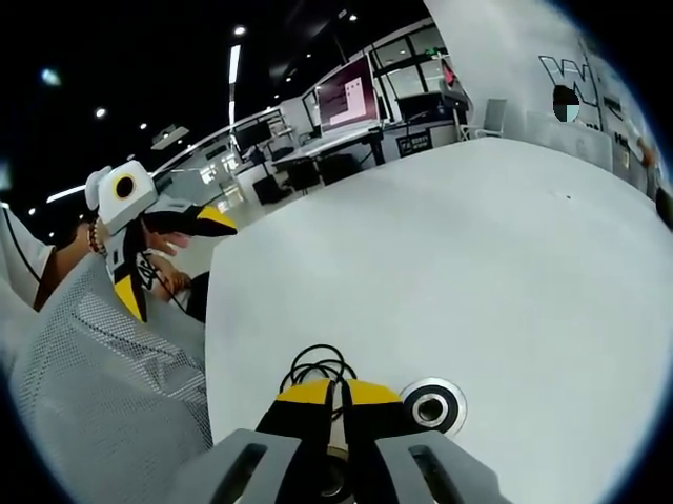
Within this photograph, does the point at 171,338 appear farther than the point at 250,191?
No

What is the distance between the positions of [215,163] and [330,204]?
4510 mm

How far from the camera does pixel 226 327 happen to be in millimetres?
227

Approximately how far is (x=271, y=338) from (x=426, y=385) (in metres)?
0.144

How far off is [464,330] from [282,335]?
0.157m

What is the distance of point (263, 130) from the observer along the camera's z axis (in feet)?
8.844

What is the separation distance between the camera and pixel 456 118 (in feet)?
5.073

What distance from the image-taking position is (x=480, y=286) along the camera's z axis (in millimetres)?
170

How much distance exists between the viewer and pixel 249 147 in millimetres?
2782

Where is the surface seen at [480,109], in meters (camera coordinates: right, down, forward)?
(1.283, -1.436, 1.320)

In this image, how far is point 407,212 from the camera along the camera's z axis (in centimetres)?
31.0

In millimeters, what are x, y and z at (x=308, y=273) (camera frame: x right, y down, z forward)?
(-35, 7, 261)

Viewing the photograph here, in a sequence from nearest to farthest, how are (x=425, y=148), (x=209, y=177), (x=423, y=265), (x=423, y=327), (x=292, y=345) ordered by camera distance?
1. (x=423, y=327)
2. (x=292, y=345)
3. (x=423, y=265)
4. (x=425, y=148)
5. (x=209, y=177)

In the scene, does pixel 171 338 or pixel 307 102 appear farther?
pixel 307 102

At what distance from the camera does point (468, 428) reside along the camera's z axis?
0.295ft

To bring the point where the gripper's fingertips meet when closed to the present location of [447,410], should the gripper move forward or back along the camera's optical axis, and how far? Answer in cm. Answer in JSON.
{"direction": "back", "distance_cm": 3.5}

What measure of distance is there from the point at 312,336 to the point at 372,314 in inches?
2.18

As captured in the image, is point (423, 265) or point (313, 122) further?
point (313, 122)

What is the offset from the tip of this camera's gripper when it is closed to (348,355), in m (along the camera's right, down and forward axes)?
(0.004, 0.006, 0.036)

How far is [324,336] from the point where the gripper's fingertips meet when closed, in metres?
0.059

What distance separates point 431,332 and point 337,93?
0.742 meters

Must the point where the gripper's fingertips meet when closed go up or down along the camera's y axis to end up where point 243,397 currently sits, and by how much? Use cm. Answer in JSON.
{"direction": "down", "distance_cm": 4.7}

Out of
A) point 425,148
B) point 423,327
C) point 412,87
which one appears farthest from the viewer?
point 412,87

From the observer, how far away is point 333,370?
5.99 inches

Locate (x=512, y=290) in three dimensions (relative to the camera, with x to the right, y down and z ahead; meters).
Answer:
(0.154, 0.020, 0.152)

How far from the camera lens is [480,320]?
145 mm

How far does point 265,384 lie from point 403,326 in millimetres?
122
